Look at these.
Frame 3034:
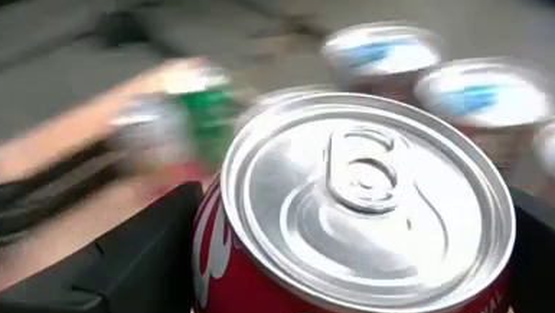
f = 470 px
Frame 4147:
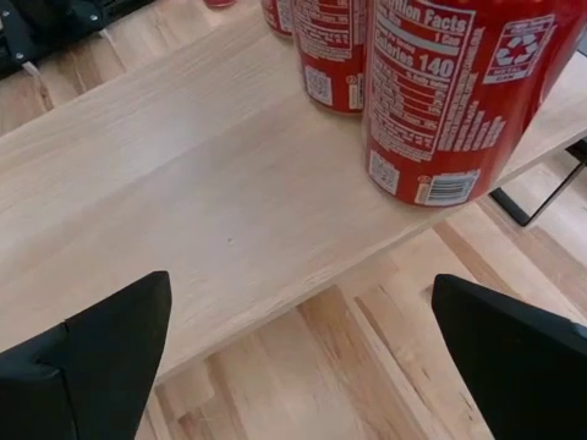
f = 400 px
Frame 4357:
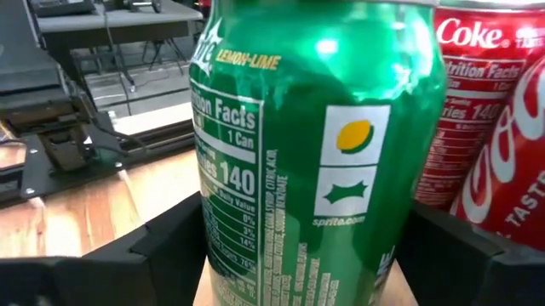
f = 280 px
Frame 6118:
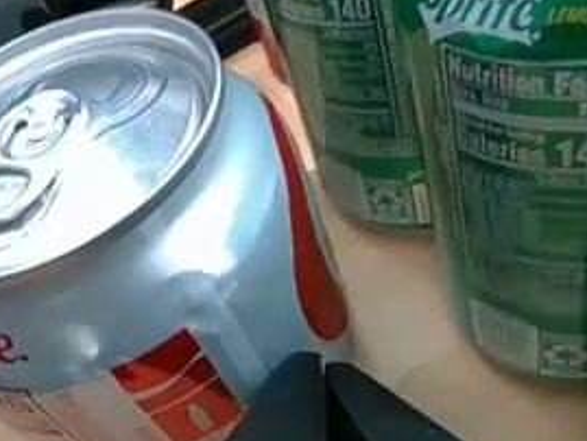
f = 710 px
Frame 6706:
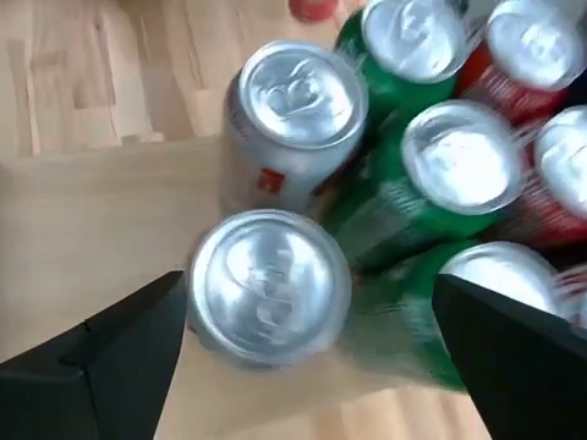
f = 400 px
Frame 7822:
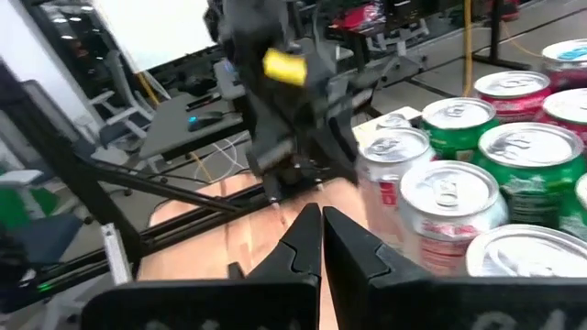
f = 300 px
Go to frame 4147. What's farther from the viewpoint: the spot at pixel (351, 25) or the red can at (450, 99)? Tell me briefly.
Looks like the spot at pixel (351, 25).

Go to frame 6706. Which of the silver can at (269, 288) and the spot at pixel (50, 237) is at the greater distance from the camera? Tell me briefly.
My answer is the spot at pixel (50, 237).

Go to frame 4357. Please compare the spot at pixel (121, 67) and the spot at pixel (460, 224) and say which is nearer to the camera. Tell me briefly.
That's the spot at pixel (460, 224).

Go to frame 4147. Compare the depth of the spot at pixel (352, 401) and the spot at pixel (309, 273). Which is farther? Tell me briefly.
The spot at pixel (352, 401), I'd say.

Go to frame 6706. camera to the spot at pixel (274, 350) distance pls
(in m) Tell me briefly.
The camera is 0.14m from the spot at pixel (274, 350).

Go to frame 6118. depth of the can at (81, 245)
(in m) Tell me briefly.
Around 0.09m.

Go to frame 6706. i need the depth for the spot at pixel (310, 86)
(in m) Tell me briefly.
Somewhere near 0.17m.

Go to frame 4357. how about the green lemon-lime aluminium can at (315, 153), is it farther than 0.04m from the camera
Yes.

